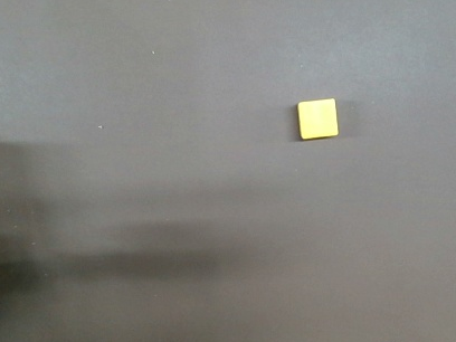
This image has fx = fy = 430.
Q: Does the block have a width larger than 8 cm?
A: nope
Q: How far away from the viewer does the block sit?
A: I'd say 59.8 cm.
